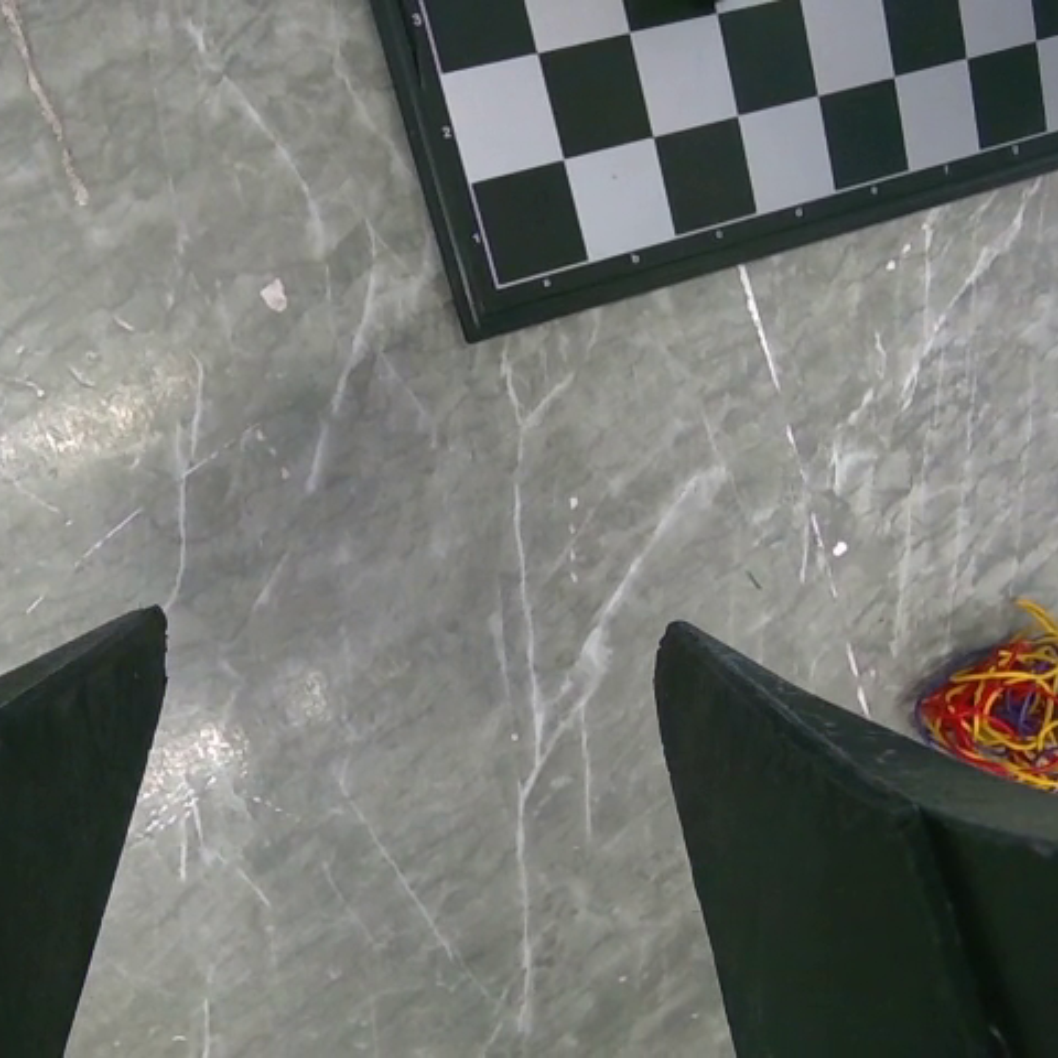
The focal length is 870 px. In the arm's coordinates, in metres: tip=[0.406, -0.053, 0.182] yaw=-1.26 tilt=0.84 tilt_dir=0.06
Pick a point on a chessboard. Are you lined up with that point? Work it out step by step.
Chessboard: at (613, 148)
Spot straight below the gripper: (307, 547)
Gap right in the image ≈ 0.104 m
Gap up in the image ≈ 0.142 m
Image right, in the arm's axes = (cos(yaw), sin(yaw)) = (cos(-1.26), sin(-1.26)) = (0.306, -0.952)
Image up, in the arm's axes = (-sin(yaw), cos(yaw)) = (0.952, 0.306)
Move = gap right × image right + gap up × image up = 0.104 × (0.306, -0.952) + 0.142 × (0.952, 0.306) = (0.167, -0.056) m
Goal = tip + move = (0.406, -0.053) + (0.167, -0.056) = (0.573, -0.109) m
Length of the move = √(0.167² + (-0.056)²) = 0.176 m
Lined up (within 0.02 m)? 0.176 ≥ 0.02, so no
